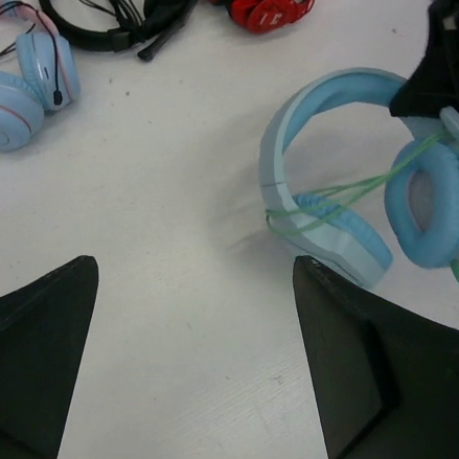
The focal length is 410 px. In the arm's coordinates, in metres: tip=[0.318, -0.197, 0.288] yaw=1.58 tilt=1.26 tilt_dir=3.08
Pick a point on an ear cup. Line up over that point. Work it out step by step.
Ear cup: pixel (431, 247)
Spot straight below the gripper: (148, 334)
Offset right in the picture: about 0.222 m
Offset up in the picture: about 0.059 m
Picture right, in the arm's axes = (cos(yaw), sin(yaw)) = (cos(1.58), sin(1.58)) = (-0.009, 1.000)
Picture up, in the arm's axes = (-sin(yaw), cos(yaw)) = (-1.000, -0.009)
Move = offset right * picture right + offset up * picture up = 0.222 * (-0.009, 1.000) + 0.059 * (-1.000, -0.009) = (-0.061, 0.221) m
Target = tip + move = (0.318, -0.197) + (-0.061, 0.221) = (0.257, 0.024) m
Length of the move = sqrt((-0.061)^2 + 0.221^2) = 0.229 m
Lined up to begin with (within 0.02 m)? 0.229 >= 0.02, so no
